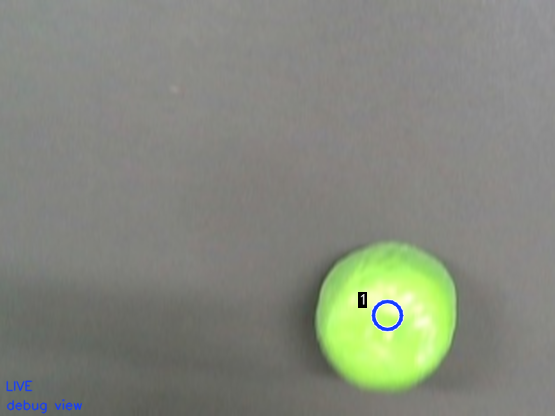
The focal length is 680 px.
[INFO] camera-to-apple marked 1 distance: 0.328 m.
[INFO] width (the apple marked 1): 0.071 m.
